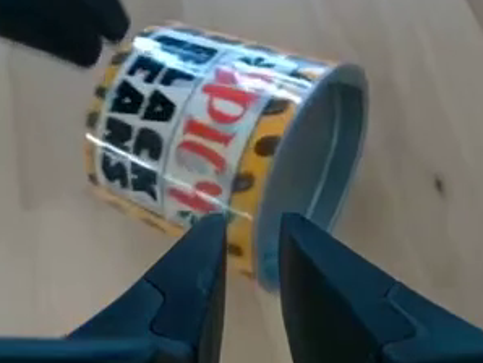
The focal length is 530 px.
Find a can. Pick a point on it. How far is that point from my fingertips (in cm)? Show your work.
Where the fingertips would meet: at (249, 236), depth ~ 11.0 cm
Can: at (226, 122), depth ~ 12.4 cm
Forward = object depth - fingertip depth = 12.4 - 11.0 = 1.4 cm
Right of the fingertips ~ -0.4 cm
Down from the fingertips ~ -2.4 cm
Distance = sqrt(forward**2 + right**2 + down**2) = sqrt(1.4**2 + (-0.4)**2 + (-2.4)**2) = 2.8 cm
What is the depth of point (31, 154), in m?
0.234
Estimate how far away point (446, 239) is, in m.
0.151
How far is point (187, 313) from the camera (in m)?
0.064
